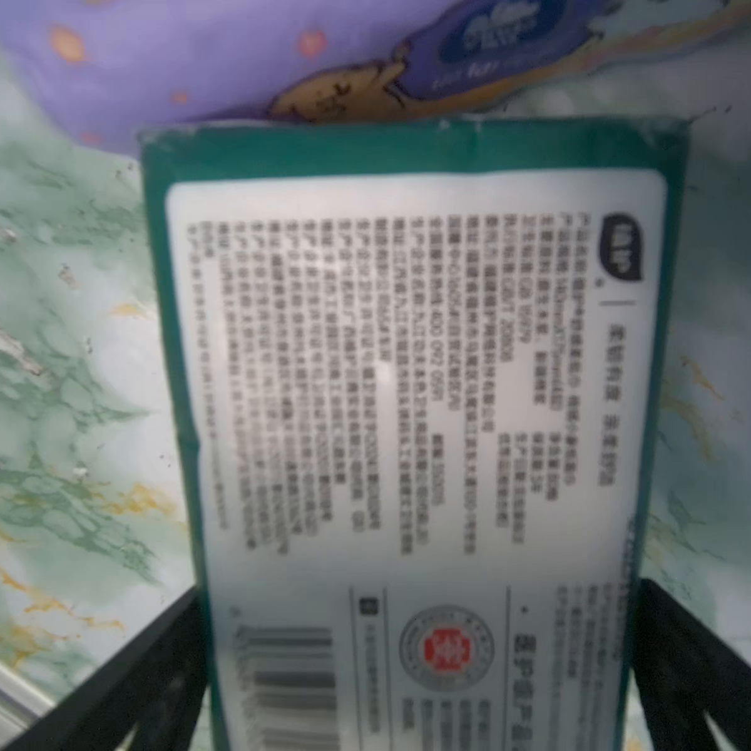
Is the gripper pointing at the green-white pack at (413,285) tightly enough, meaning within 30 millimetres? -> No.
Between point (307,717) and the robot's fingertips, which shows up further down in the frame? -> Point (307,717).
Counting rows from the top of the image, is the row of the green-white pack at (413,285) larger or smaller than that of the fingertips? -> Smaller.
